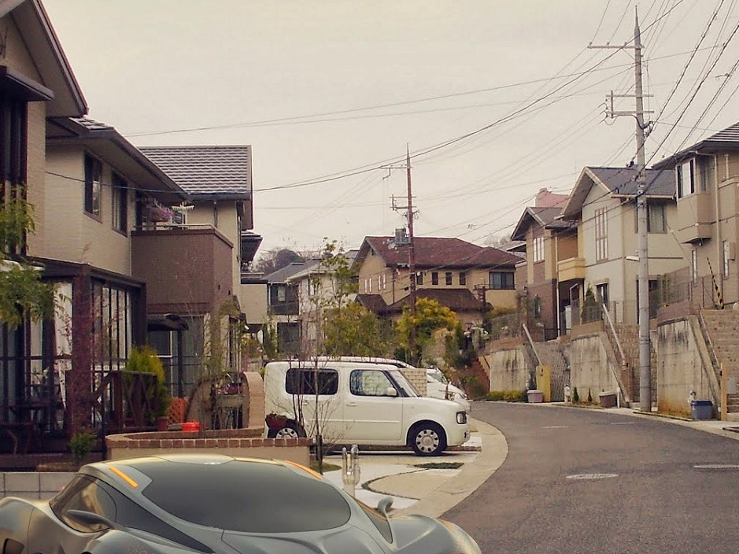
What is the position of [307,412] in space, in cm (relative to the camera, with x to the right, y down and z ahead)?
(-116, 255, 2299)

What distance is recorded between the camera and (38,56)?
2147cm

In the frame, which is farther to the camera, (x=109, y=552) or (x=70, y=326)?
(x=70, y=326)

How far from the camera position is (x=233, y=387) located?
2317 centimetres

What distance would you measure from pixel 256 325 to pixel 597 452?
17.5m

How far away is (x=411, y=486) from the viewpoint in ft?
58.7

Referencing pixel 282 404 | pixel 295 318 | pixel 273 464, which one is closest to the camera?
pixel 273 464

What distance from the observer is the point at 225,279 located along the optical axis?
2853 centimetres

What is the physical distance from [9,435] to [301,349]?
10.7 meters

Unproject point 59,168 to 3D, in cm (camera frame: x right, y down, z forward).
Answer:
(-589, -205, 2373)

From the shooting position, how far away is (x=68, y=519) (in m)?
7.89

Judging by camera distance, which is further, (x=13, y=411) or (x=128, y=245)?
(x=128, y=245)

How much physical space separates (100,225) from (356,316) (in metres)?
17.3

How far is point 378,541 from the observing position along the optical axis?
7561 millimetres

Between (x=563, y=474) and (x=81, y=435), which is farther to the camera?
(x=563, y=474)

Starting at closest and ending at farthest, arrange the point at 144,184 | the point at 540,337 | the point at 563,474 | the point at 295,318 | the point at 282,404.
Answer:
the point at 563,474 < the point at 282,404 < the point at 144,184 < the point at 295,318 < the point at 540,337

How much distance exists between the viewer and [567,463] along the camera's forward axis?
20.3 metres

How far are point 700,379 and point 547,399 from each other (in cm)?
1767

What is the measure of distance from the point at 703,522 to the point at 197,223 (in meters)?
23.1

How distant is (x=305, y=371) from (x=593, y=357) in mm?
24998

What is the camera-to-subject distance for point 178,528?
729 centimetres

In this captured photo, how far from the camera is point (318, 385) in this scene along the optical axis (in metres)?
22.4

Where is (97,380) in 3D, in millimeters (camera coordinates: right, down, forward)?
(-3980, 1522, 18091)
